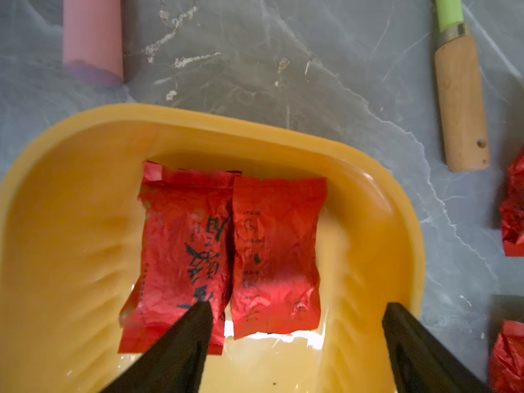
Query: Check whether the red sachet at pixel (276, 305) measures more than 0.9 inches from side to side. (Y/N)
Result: Y
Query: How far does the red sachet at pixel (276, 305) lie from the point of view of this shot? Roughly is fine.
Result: 5 inches
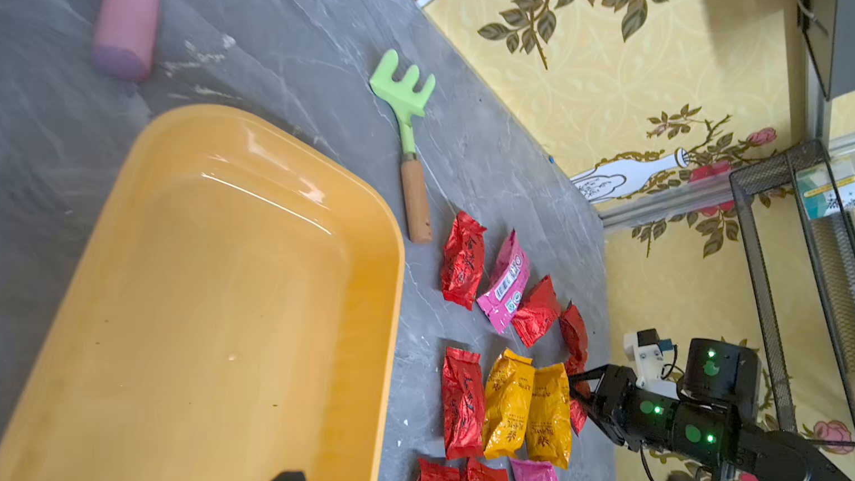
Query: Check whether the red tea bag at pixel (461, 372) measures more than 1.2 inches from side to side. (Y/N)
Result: Y
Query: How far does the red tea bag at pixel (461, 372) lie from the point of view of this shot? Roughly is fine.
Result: 15 inches
